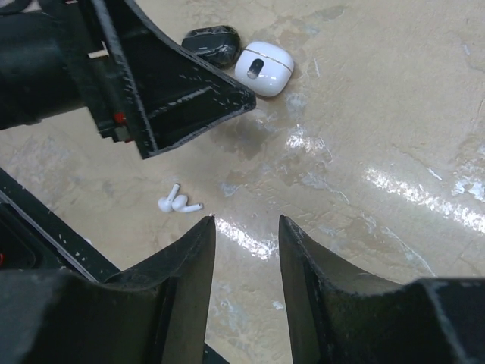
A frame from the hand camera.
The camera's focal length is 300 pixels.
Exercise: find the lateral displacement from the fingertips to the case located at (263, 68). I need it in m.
0.014 m to the right
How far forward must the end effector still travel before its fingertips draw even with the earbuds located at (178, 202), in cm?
9.7 cm
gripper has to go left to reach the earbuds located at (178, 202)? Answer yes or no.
Yes
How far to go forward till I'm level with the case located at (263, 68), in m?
0.169 m
